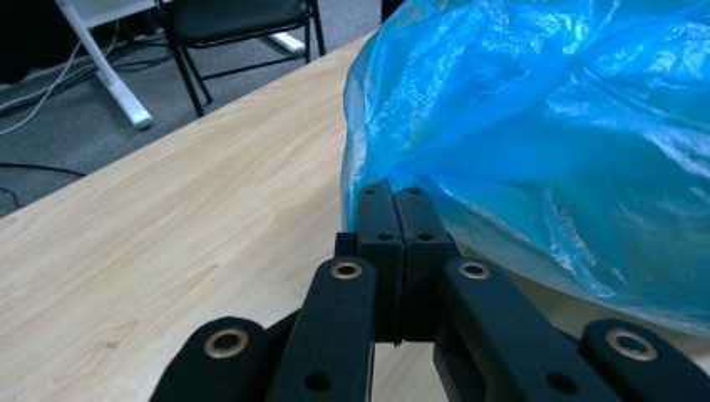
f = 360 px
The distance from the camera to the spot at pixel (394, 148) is 133 millimeters.
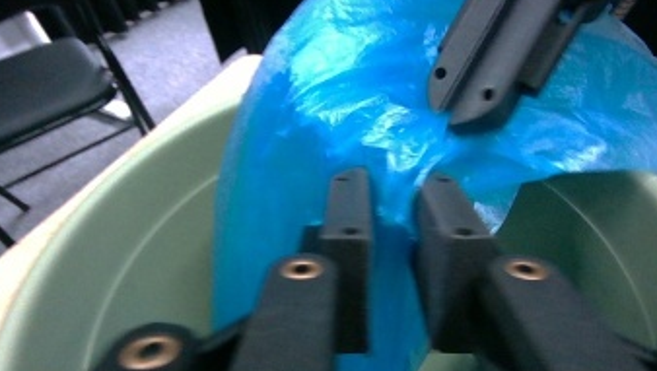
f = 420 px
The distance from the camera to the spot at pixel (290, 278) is 69 millimeters.
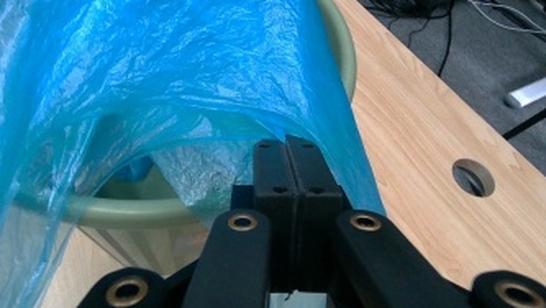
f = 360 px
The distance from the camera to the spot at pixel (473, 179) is 423 millimeters.
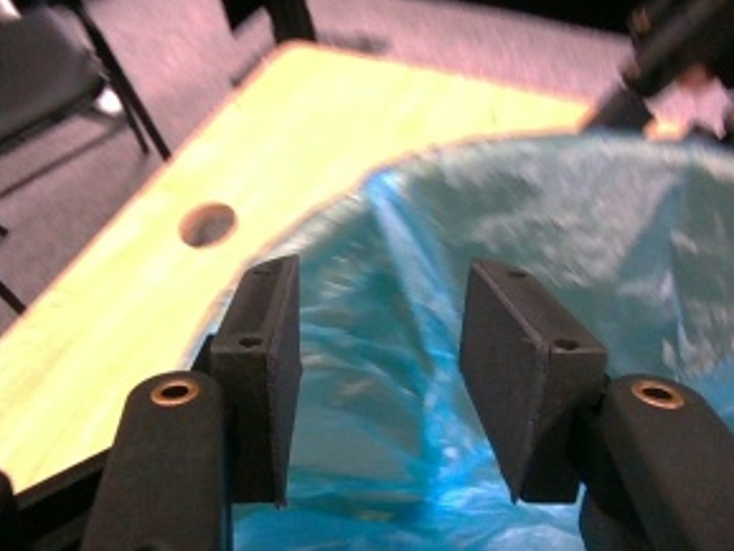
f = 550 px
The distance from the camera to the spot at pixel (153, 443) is 59 millimeters.
